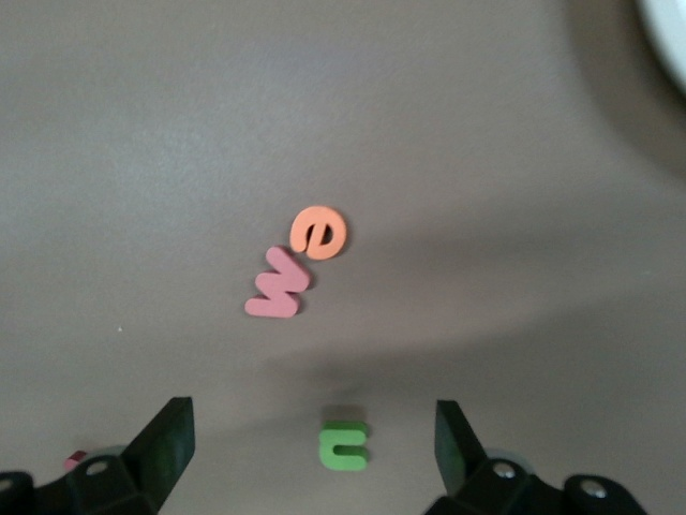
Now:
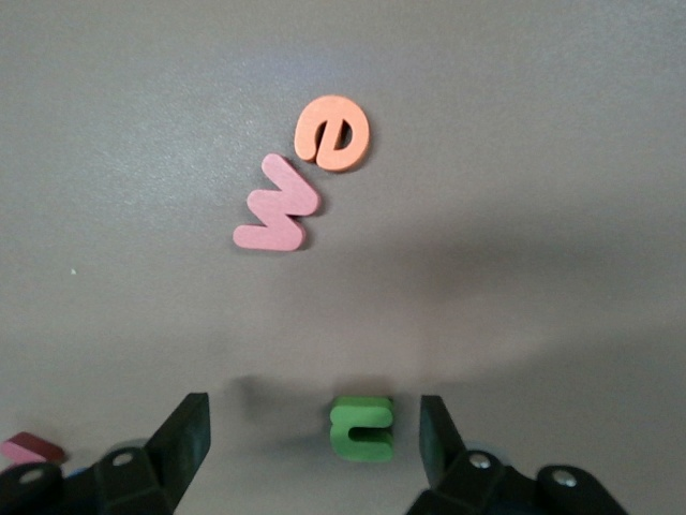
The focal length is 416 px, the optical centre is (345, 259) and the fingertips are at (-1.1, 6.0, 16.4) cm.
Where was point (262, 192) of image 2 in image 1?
[266, 275]
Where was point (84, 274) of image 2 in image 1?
[128, 331]
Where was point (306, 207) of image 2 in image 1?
[299, 286]
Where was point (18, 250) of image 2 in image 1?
[77, 313]
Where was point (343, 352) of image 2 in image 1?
[328, 388]
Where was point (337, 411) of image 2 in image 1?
[323, 433]
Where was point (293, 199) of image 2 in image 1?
[289, 280]
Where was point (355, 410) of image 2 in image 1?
[337, 432]
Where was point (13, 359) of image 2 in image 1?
[72, 396]
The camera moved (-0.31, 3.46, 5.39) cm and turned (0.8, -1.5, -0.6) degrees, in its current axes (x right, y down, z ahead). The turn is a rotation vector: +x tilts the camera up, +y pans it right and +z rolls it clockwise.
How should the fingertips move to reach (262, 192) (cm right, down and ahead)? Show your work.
Match in image 1: (266, 275)
Lens distortion: small
With the camera's turn undone = (266, 275) rotated by (-0.8, 1.5, 0.6) degrees = (277, 280)
Disparity in y = 280 − 192 = 88 px
Pixels from centre = 280 − 259 = 21 px
Depth = (focal length × move down − pixels from centre × move ahead) / disparity = (416 × 3.46 − 21 × 5.39) / 88 = (1439.36 − 113.19) / 88 = 1326.17 / 88 = 15.1 cm
Right of the camera = (x − centre x) × depth / focal length = (262 − 345) × 15.1 / 416 = -3.0 cm
Down from the camera = (y − centre y) × depth / focal length = (192 − 259) × 15.1 / 416 = -2.4 cm
From the fingertips = (right, down, depth) − fingertips = (-3.0, -2.4, 15.1) − (-1.1, 6.0, 16.4) = (-1.9, -8.4, -1.3) cm
Between the fingers? no
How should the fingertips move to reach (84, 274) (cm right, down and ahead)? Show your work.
Match in image 1: (128, 331)
Lens distortion: small
With the camera's turn undone = (128, 331) rotated by (-0.8, 1.5, 0.6) degrees = (140, 334)
Disparity in y = 334 − 274 = 60 px
Pixels from centre = 334 − 259 = 75 px
Depth = (focal length × move down − pixels from centre × move ahead) / disparity = (416 × 3.46 − 75 × 5.39) / 60 = (1439.36 − 404.25) / 60 = 1035.11 / 60 = 17.3 cm
Right of the camera = (x − centre x) × depth / focal length = (84 − 345) × 17.3 / 416 = -10.9 cm
Down from the camera = (y − centre y) × depth / focal length = (274 − 259) × 17.3 / 416 = 0.6 cm
From the fingertips = (right, down, depth) − fingertips = (-10.9, 0.6, 17.3) − (-1.1, 6.0, 16.4) = (-9.8, -5.4, 0.9) cm
Between the fingers? no
